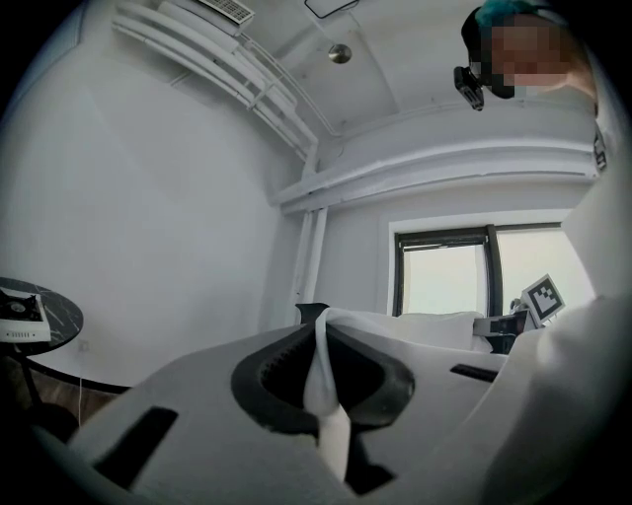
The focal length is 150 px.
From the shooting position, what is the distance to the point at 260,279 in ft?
4.917

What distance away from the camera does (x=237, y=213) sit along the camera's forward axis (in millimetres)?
1331

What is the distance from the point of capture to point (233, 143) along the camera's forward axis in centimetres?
125.5

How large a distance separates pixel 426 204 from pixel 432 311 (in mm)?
976

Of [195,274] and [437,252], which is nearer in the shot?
[195,274]

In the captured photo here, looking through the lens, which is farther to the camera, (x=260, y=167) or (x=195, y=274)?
(x=260, y=167)

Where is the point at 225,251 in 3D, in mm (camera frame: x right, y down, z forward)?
(-823, -2, 1229)

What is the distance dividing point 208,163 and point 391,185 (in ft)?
5.297

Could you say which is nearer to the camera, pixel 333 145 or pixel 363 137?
pixel 363 137

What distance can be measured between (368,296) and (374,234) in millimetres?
569

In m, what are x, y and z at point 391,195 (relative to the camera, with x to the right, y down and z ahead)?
(0.716, -0.531, 1.290)

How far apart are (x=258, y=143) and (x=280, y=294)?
1.840 metres

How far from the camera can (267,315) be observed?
4.998ft

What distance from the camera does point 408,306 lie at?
126.5 cm

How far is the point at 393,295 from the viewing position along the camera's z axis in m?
1.275

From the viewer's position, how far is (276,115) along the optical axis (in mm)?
1259

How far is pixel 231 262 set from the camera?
4.161 ft

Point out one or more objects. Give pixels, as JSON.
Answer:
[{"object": "cloth", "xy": [326, 380]}]
